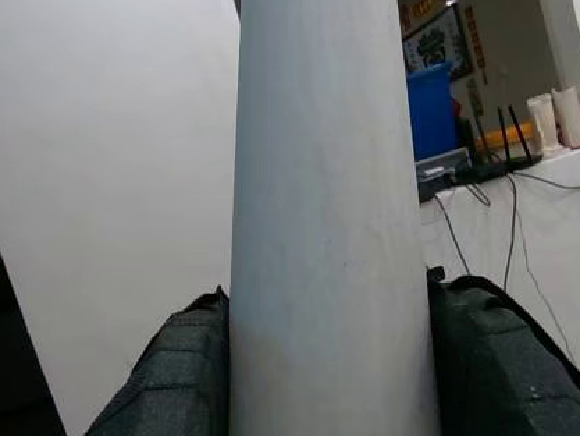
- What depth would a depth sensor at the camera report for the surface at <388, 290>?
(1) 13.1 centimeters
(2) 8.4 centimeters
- 2
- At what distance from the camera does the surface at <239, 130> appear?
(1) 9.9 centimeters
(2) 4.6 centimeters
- 1
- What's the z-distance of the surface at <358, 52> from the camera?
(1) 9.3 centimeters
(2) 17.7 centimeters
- 1
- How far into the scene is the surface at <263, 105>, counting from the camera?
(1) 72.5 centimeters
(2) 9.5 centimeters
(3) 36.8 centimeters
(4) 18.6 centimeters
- 2
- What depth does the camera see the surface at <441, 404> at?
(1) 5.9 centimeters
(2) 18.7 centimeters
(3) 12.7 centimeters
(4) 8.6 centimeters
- 4
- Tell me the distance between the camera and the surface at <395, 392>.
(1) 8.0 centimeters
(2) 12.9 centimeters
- 1
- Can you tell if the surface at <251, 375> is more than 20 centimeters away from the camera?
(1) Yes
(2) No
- 2
